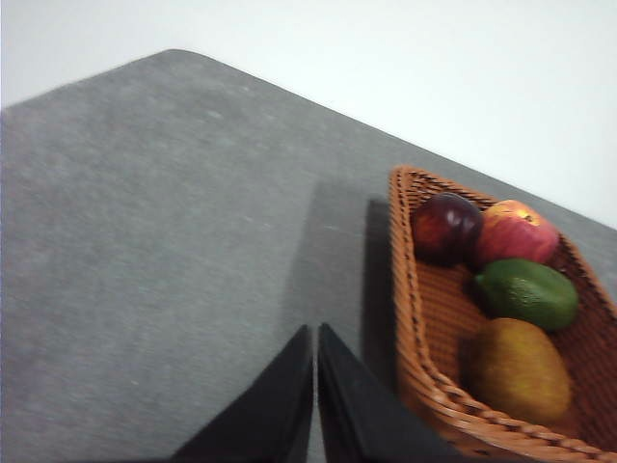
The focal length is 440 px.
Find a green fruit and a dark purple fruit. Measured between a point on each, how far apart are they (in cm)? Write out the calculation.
Green fruit: pixel (529, 292), depth ≈ 34.0 cm
Dark purple fruit: pixel (445, 229), depth ≈ 36.9 cm
Difference in the image plane ≈ 7.5 cm
Depth difference = 36.9 - 34.0 = 2.9 cm
Total distance = √(difference in the image plane² + depth difference²) = √(7.5² + 2.9²) = 8.0 cm
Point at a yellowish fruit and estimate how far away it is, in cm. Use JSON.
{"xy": [520, 370], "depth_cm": 25.6}
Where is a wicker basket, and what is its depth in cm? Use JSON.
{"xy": [415, 329], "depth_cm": 23.8}
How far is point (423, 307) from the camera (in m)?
0.343
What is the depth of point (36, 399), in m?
0.195
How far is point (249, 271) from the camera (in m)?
0.318
